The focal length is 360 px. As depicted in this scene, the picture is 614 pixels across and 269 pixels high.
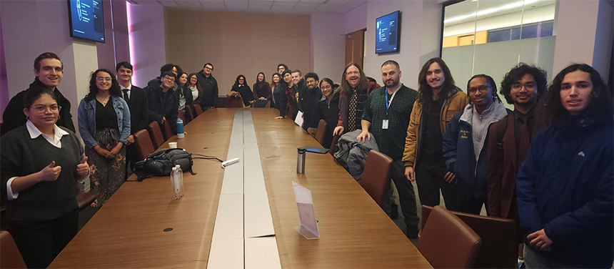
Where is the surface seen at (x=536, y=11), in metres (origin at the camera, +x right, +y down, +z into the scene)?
(2.30, -1.23, 3.56)

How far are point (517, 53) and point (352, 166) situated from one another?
7.70 feet

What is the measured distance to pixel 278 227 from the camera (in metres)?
1.67

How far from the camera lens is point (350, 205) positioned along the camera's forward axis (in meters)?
1.92

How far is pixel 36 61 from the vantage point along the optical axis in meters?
2.60

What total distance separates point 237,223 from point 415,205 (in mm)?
1783

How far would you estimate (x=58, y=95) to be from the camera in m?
2.79

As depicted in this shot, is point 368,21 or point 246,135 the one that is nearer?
point 246,135

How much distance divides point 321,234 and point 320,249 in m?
0.13

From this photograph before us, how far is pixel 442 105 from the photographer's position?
2545 millimetres

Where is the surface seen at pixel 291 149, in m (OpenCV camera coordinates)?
(-0.14, 0.13, 3.24)

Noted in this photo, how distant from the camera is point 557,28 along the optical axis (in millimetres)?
2969

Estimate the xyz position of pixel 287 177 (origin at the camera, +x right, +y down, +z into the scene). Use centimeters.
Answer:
(-13, 29, 239)

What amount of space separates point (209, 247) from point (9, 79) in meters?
3.75

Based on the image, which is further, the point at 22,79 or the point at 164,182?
the point at 22,79

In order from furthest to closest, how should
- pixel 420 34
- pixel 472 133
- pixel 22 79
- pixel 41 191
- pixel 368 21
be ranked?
pixel 368 21 → pixel 420 34 → pixel 22 79 → pixel 472 133 → pixel 41 191

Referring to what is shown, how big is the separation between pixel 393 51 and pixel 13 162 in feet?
17.7

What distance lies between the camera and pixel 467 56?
4652 millimetres

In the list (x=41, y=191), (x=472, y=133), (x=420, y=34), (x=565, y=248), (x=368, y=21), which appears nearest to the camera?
(x=565, y=248)

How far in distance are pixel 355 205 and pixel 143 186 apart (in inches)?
51.5

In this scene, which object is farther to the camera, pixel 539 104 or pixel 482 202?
pixel 482 202

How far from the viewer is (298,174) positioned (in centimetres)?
247

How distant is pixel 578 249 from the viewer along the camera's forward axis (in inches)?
59.3
